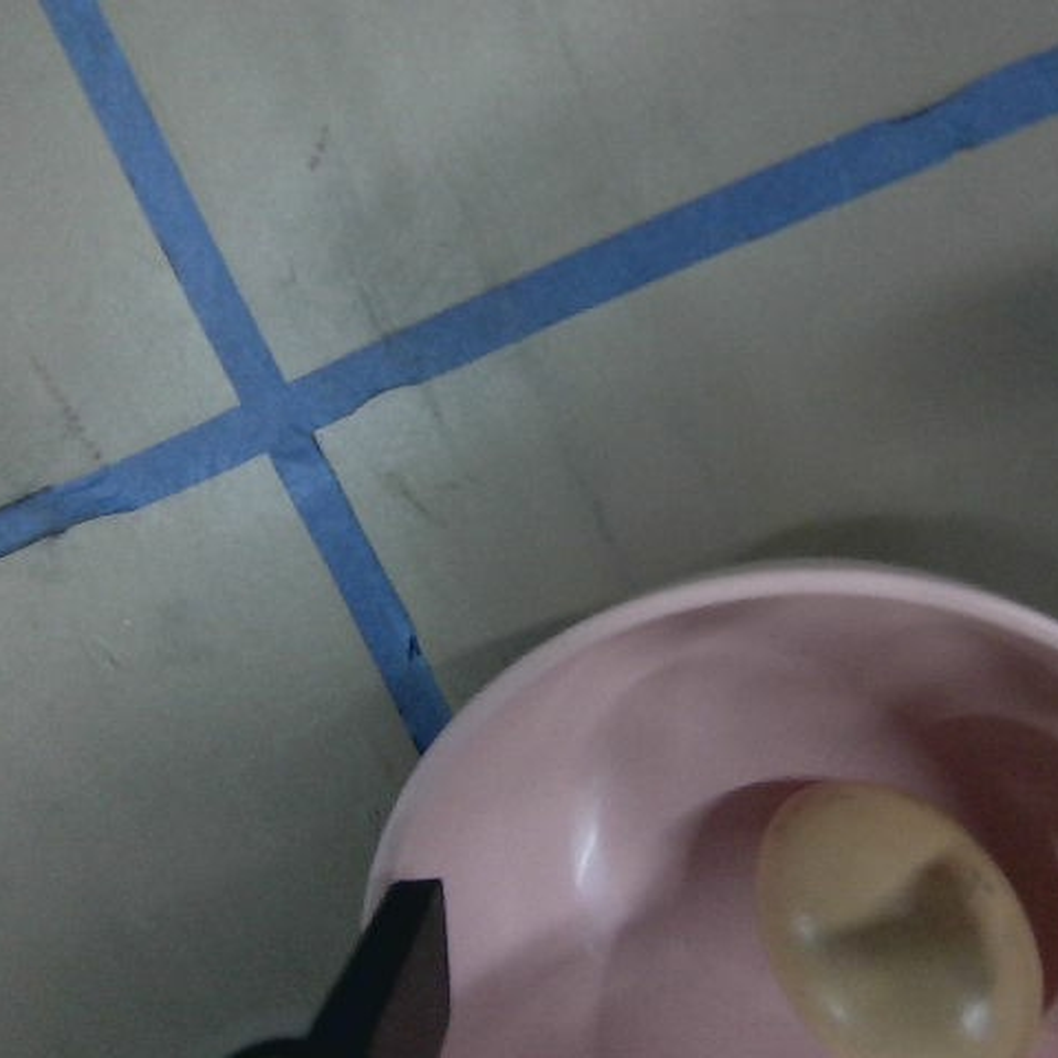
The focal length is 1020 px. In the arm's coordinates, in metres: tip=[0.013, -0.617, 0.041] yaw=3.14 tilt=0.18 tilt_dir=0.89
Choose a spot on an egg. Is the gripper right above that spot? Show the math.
Egg: pixel (900, 920)
Spot straight below the gripper: (754, 796)
Offset right in the image ≈ 0.024 m
Offset up in the image ≈ -0.007 m
Image right, in the arm's axes = (cos(yaw), sin(yaw)) = (cos(3.14), sin(3.14)) = (-1.000, 0.002)
Image up, in the arm's axes = (-sin(yaw), cos(yaw)) = (-0.002, -1.000)
Move = offset right * image right + offset up * image up = 0.024 * (-1.000, 0.002) + (-0.007) * (-0.002, -1.000) = (-0.024, 0.007) m
Target = tip + move = (0.013, -0.617) + (-0.024, 0.007) = (-0.011, -0.610) m
Distance to move = sqrt((-0.024)^2 + 0.007^2) = 0.025 m
Lined up (within 0.02 m)? 0.025 >= 0.02, so no
